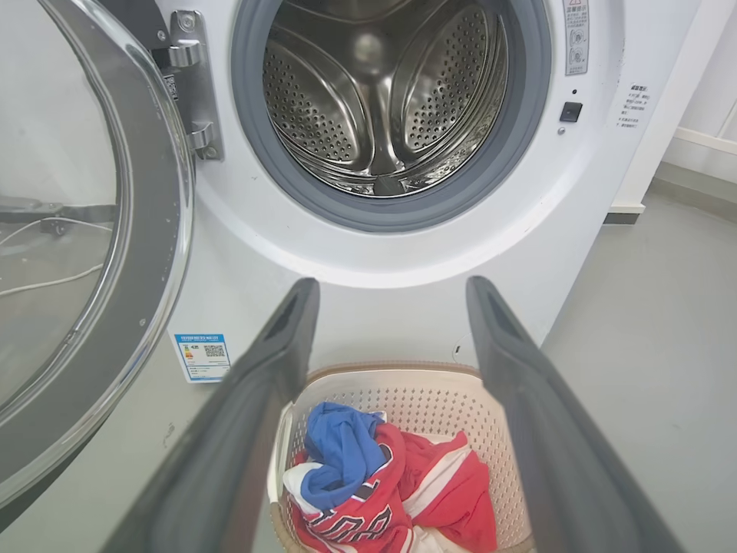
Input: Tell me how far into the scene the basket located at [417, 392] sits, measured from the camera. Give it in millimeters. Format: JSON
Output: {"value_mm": 562}
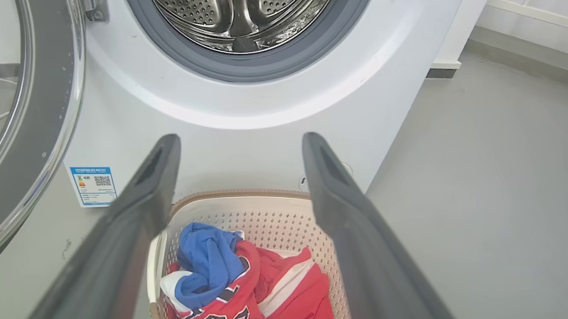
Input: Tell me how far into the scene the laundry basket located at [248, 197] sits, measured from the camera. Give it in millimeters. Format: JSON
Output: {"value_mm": 548}
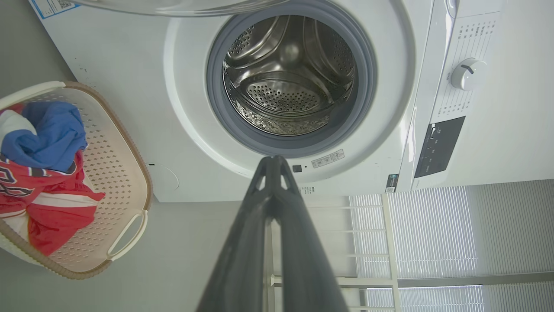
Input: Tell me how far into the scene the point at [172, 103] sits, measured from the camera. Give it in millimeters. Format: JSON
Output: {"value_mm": 464}
